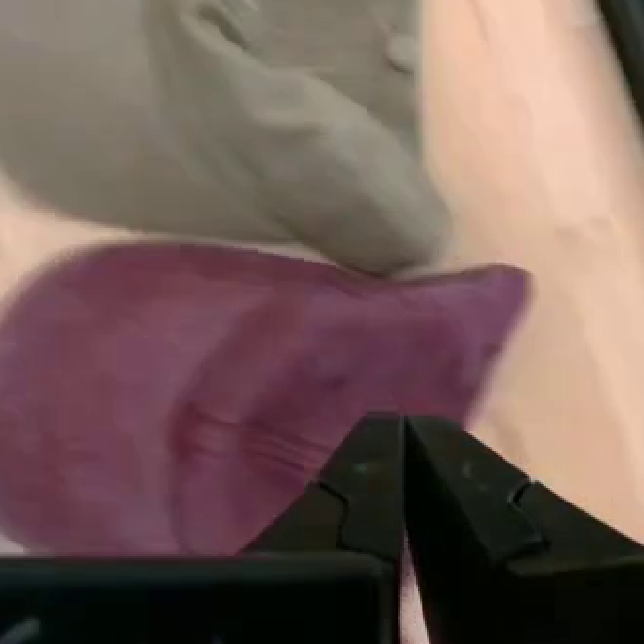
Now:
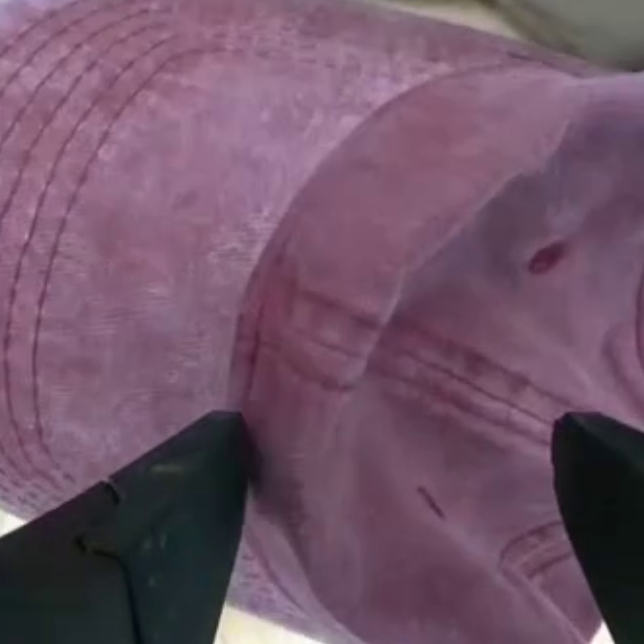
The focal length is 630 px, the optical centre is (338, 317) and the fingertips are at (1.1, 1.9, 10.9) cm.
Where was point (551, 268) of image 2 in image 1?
[342, 388]
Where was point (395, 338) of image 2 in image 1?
[253, 434]
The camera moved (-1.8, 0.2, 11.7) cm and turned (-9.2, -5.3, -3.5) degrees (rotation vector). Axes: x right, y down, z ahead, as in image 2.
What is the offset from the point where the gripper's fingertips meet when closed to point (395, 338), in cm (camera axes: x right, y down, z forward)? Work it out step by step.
Match in image 1: (253, 434)
Lens distortion: small
Without the rotation = (253, 434) rotated by (9.2, 5.3, 3.5) degrees = (309, 327)
Shift in x = 309 - 395 = -86 px
Pixels from centre = 309 - 338 = -29 px
Depth = (focal length * move right - pixels from centre * move ahead) / shift = (630 * (-1.8) - (-29) * 11.7) / (-86) = (-1134 - (-339.3)) / (-86) = -794.7 / (-86) = 9.2 cm
Right of the camera = (x - centre x) * depth / focal length = (395 - 338) * 9.2 / 630 = 0.8 cm
Down from the camera = (y - centre y) * depth / focal length = (338 - 317) * 9.2 / 630 = 0.3 cm
From the fingertips = (right, down, depth) - fingertips = (0.8, 0.3, 9.2) - (1.1, 1.9, 10.9) = (-0.3, -1.6, -1.7) cm
Between the fingers? no
